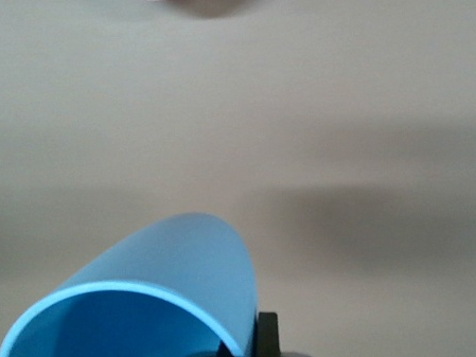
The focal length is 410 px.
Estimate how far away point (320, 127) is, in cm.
34.1
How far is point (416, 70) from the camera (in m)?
0.324
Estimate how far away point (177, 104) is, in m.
0.341
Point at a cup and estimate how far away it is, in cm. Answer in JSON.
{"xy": [144, 339], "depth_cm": 18.5}
